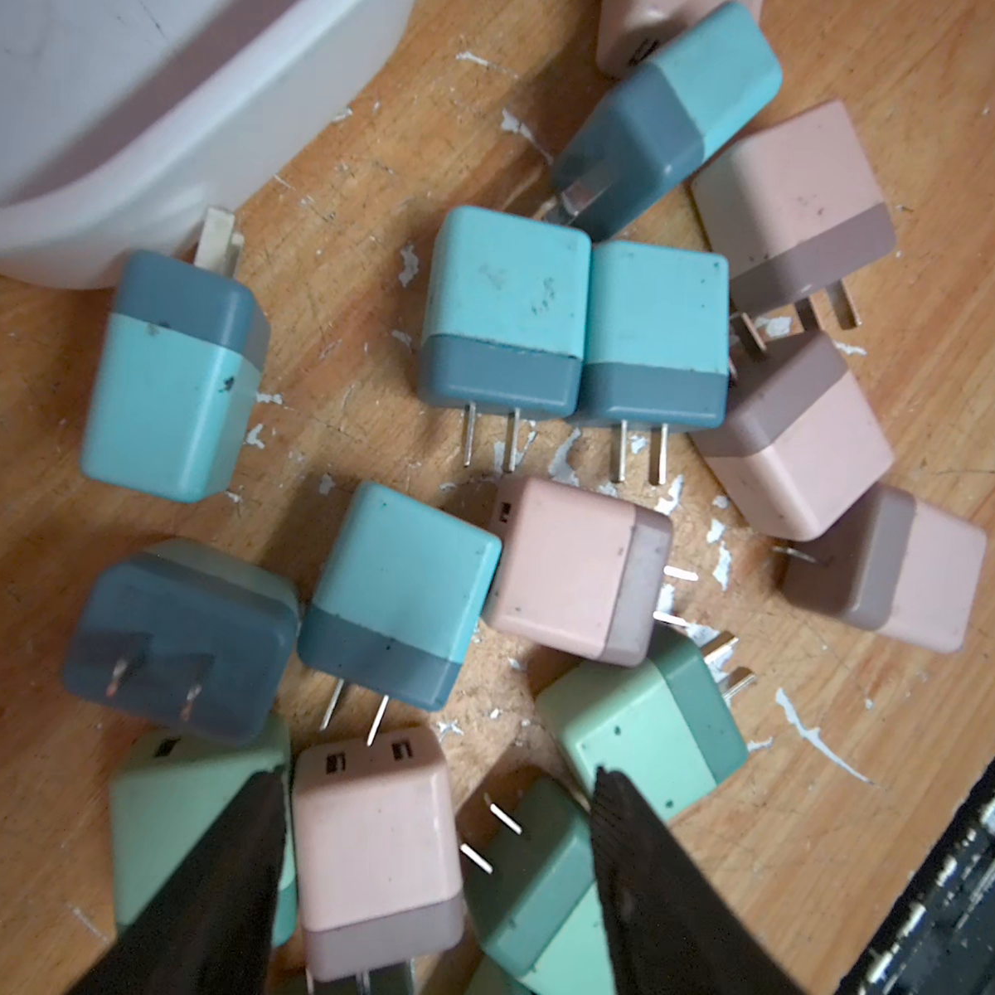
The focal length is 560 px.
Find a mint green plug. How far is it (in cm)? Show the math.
Pixel: (646, 720)
Edges: (574, 772), (717, 686)
Size in pixels = sqrt((717 - 574)**2 + (772 - 686)**2) = 167 px
True size ~ 4.6 cm
Depth = focal length * true size / size in pixels = 560 * 4.6 / 167 = 15.4 cm
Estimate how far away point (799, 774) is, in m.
0.19
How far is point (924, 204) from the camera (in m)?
0.20
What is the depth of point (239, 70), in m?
0.09
